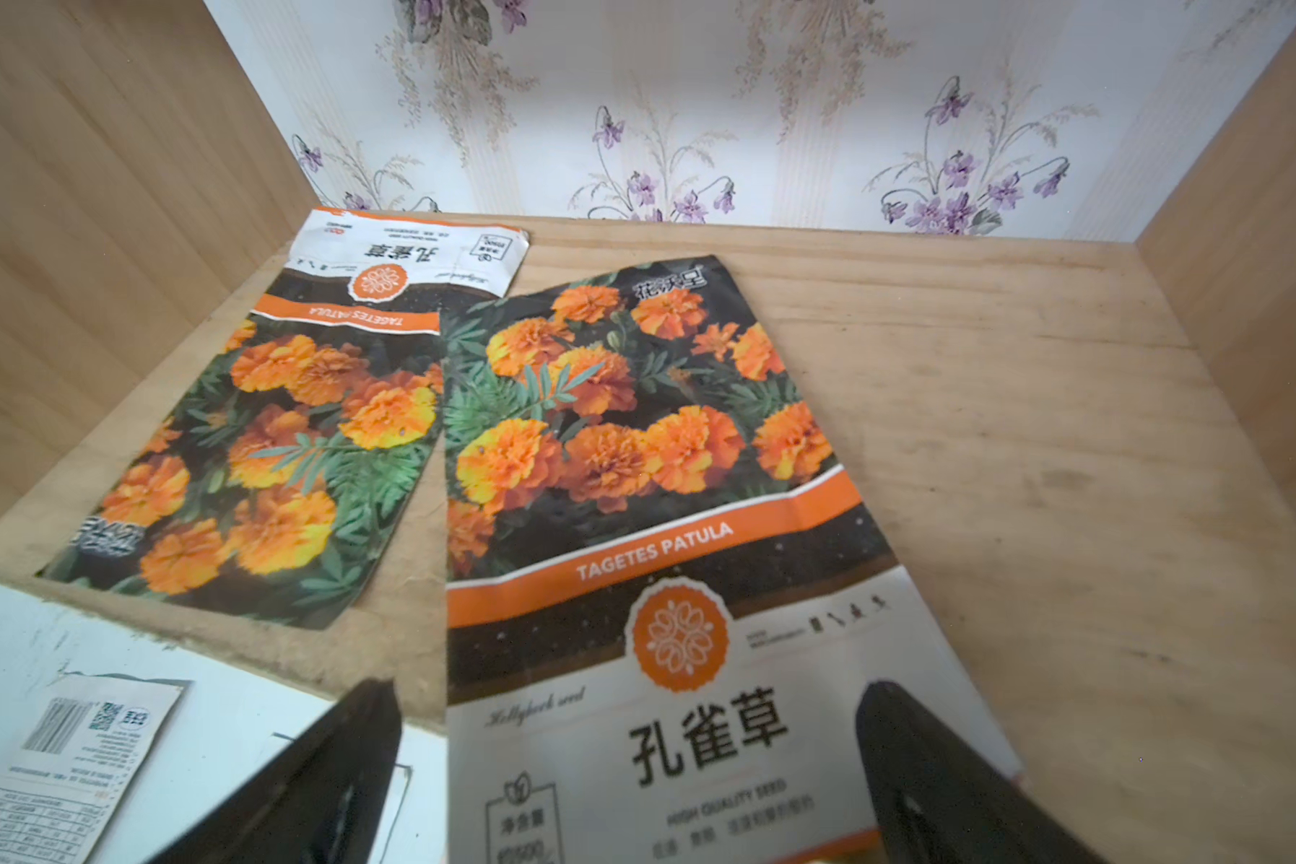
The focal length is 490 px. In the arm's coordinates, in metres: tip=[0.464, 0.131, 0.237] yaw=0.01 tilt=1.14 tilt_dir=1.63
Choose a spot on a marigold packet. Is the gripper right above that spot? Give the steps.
Marigold packet: pixel (244, 521)
Spot straight below the gripper: (628, 723)
Gap right in the image ≈ -0.114 m
Gap up in the image ≈ 0.049 m
Image right, in the arm's axes = (cos(yaw), sin(yaw)) = (cos(0.01), sin(0.01)) = (1.000, 0.010)
Image up, in the arm's axes = (-sin(yaw), cos(yaw)) = (-0.010, 1.000)
Move = gap right · image right + gap up · image up = -0.114 · (1.000, 0.010) + 0.049 · (-0.010, 1.000) = (-0.114, 0.048) m
Target = tip + move = (0.464, 0.131) + (-0.114, 0.048) = (0.350, 0.179) m
Distance to move = √((-0.114)² + 0.048²) = 0.124 m
Lined up (within 0.02 m)? 0.124 ≥ 0.02, so no
